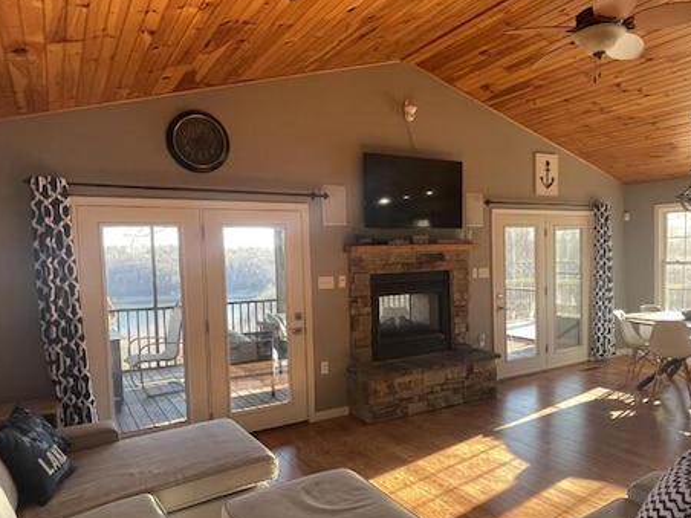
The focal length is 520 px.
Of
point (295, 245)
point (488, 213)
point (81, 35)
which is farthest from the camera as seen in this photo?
point (488, 213)

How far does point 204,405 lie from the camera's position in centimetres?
447

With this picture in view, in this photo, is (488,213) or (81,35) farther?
(488,213)

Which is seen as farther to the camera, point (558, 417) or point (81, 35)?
point (558, 417)

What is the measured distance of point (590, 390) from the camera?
5.51 m

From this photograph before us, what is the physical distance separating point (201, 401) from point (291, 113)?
2.63 meters

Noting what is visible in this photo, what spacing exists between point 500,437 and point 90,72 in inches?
155

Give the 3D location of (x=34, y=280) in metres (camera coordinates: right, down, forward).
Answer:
(-2.19, 0.16, 3.87)

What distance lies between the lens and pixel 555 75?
4874mm

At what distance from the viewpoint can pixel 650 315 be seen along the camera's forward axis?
5737 mm

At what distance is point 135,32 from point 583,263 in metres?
5.97

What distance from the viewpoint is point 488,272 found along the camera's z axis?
6018 mm

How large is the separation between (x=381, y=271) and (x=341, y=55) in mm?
2007

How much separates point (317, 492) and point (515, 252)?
15.3 ft

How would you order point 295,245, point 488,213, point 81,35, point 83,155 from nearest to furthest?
point 81,35 → point 83,155 → point 295,245 → point 488,213

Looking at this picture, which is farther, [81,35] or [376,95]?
[376,95]

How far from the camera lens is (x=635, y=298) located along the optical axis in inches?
286

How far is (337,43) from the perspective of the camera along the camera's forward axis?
4.07 metres

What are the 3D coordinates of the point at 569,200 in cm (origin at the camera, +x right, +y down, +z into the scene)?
(291, -75, 664)

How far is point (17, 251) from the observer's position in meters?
3.85

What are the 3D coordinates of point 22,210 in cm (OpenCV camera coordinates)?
(-225, -33, 385)

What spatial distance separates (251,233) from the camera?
185 inches

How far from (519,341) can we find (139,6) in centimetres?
532
